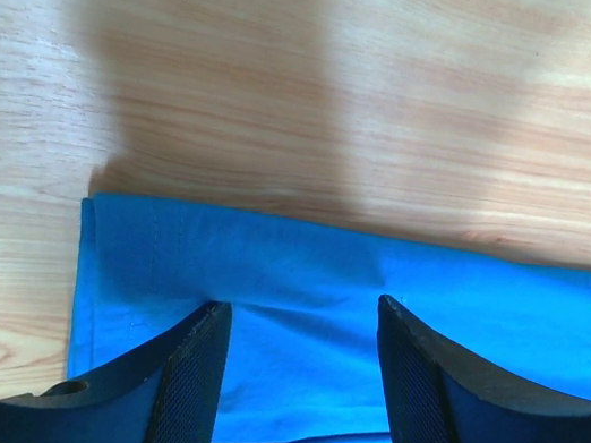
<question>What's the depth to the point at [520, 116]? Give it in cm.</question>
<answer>~13.1 centimeters</answer>
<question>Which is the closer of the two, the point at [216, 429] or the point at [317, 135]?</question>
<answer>The point at [317, 135]</answer>
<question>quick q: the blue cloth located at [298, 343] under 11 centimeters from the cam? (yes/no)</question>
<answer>No</answer>
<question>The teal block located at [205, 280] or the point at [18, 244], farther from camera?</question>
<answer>No teal block in view</answer>
